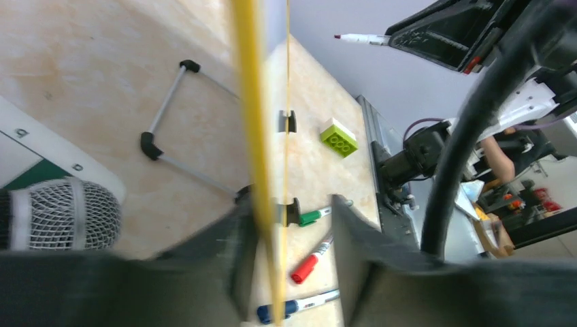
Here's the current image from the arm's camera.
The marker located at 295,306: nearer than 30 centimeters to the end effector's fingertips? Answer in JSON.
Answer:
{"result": true}
